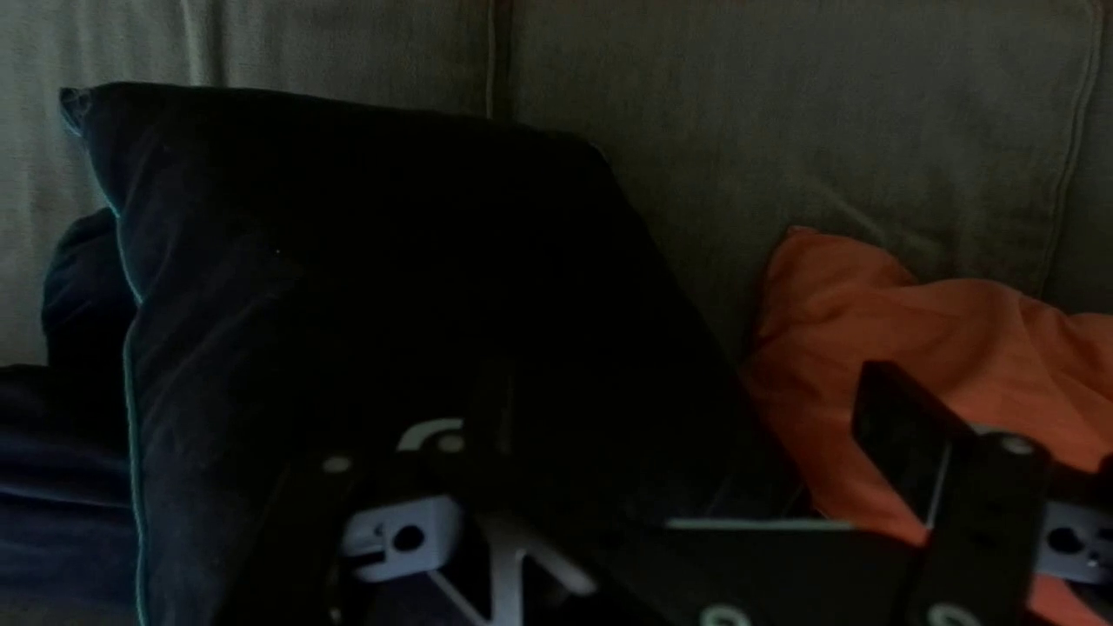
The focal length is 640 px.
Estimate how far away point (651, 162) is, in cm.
64.0
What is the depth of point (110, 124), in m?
0.389
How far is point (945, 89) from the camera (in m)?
0.608
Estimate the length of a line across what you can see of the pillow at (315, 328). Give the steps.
Actual size ≈ 34.6 cm
Edges: (124, 358), (669, 275)
Size in the image = √((669 − 124)² + (358 − 275)²) = 551 px
